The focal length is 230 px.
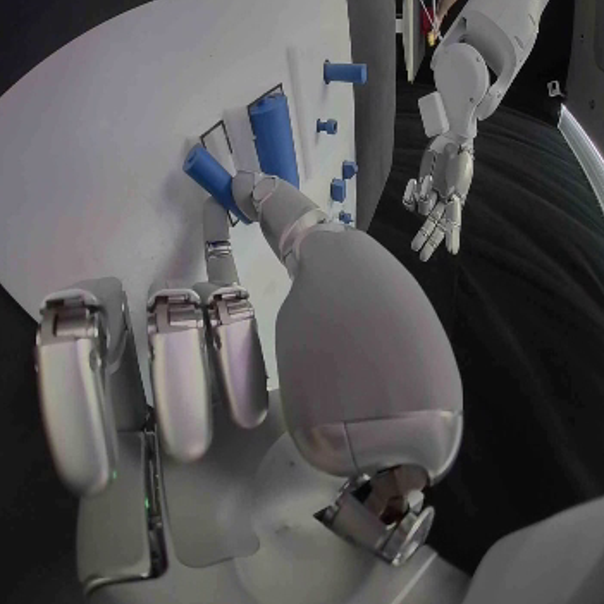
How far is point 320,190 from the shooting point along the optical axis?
268 millimetres

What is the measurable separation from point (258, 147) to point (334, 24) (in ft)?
0.65

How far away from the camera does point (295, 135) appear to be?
0.19 meters

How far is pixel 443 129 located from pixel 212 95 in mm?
302

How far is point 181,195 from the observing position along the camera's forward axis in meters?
0.12

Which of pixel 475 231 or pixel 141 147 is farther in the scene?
pixel 475 231

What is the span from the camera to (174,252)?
125mm

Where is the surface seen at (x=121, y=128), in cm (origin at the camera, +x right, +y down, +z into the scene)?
(-8.5, -6.4, 7.4)

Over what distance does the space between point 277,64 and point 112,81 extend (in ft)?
0.42

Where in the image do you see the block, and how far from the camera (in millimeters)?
(274, 131), 130 millimeters

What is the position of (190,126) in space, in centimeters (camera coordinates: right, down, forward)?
(-6.3, -7.9, 10.5)

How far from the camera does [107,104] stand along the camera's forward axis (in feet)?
0.21

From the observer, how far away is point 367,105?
0.36m

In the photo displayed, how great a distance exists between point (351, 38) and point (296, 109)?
0.613 ft

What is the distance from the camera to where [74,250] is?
0.241ft

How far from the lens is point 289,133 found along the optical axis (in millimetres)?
140

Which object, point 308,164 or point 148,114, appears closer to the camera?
point 148,114

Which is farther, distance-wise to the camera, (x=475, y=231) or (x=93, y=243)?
(x=475, y=231)
